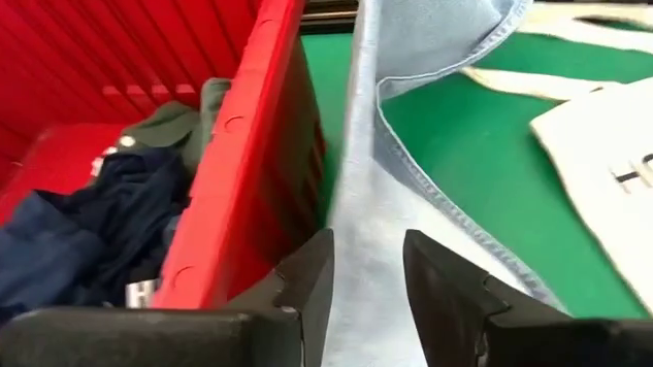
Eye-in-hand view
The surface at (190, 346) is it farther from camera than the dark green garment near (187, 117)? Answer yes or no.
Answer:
no
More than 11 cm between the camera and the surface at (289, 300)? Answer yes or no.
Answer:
no
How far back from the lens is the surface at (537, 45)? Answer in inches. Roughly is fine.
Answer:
16
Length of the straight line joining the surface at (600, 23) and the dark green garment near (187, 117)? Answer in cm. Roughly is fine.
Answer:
48
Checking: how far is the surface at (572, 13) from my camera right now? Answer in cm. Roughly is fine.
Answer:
39
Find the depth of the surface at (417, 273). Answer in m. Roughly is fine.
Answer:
0.09
